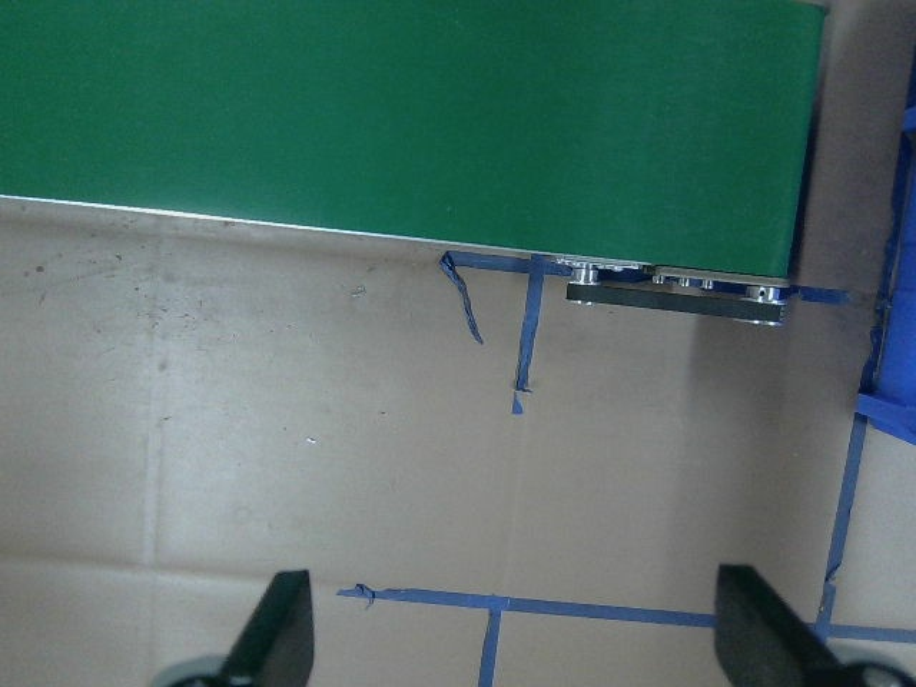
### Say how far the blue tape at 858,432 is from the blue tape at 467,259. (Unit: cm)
29.8 centimeters

